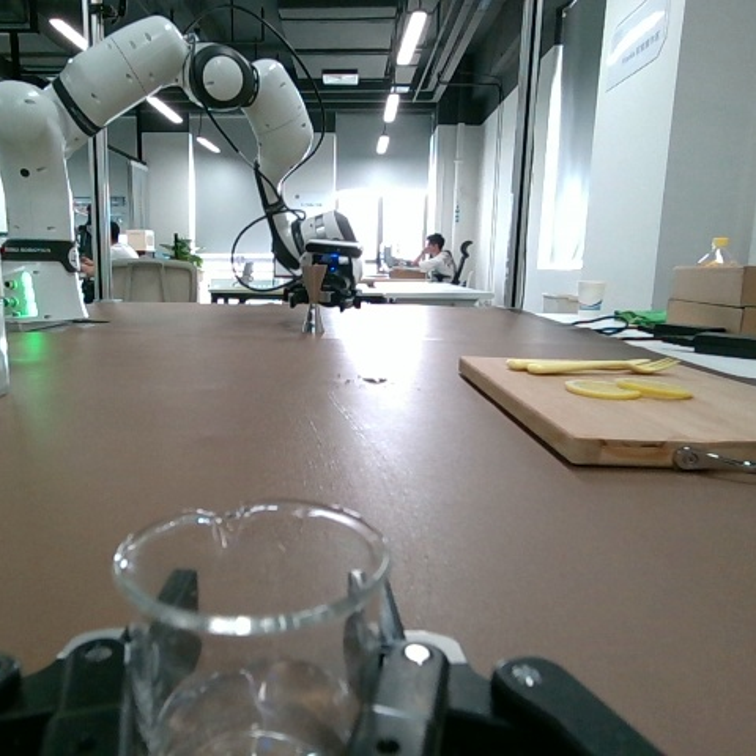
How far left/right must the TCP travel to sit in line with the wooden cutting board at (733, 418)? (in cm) About 30.1 centimeters right, I think.
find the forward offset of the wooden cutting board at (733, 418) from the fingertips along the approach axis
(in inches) Something like 10.0 inches.
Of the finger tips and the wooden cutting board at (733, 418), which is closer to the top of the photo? The wooden cutting board at (733, 418) is nearer the top of the photo than the finger tips.
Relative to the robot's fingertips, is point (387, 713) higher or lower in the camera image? In the camera image, point (387, 713) appears lower than the robot's fingertips.
